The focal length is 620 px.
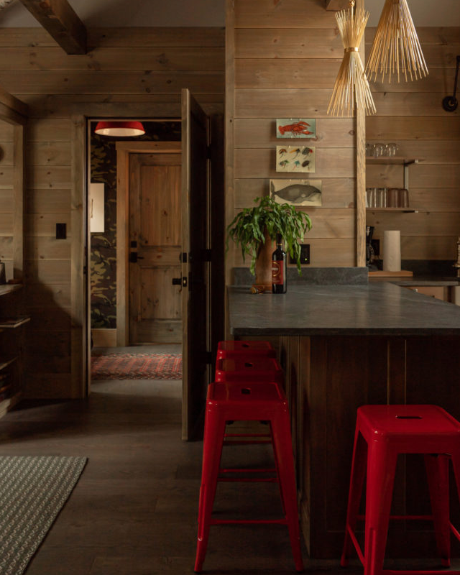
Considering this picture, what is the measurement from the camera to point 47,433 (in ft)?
12.3

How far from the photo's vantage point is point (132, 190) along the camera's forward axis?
23.0ft

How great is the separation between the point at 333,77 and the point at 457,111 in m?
1.69

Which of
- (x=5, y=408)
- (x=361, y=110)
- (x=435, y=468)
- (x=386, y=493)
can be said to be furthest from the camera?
(x=5, y=408)

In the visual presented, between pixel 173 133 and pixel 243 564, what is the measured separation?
5305 millimetres

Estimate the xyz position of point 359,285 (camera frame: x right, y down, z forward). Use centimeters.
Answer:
(72, -1, 342)

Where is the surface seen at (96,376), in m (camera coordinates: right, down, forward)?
(-1.14, 0.76, 5.36)

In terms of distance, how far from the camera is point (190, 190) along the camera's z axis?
3586 millimetres

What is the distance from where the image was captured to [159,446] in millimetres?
3499

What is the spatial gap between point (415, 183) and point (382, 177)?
10.4 inches

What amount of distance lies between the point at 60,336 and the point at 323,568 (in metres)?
2.93

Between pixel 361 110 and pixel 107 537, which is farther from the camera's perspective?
pixel 361 110

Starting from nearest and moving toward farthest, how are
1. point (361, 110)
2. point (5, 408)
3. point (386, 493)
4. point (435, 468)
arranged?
point (386, 493) < point (435, 468) < point (361, 110) < point (5, 408)

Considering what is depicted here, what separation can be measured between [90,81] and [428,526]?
367cm

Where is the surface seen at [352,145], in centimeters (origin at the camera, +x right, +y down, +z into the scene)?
(70, -81, 348)

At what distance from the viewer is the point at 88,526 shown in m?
2.51

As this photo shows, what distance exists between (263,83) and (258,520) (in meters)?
2.31

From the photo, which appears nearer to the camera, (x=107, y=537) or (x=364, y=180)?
(x=107, y=537)

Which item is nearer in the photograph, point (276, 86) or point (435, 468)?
point (435, 468)

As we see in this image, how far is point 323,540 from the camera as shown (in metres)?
2.22

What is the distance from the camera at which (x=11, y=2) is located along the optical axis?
3.97 meters

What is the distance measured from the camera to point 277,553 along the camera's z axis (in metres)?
2.28

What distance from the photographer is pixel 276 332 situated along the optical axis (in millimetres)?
1797
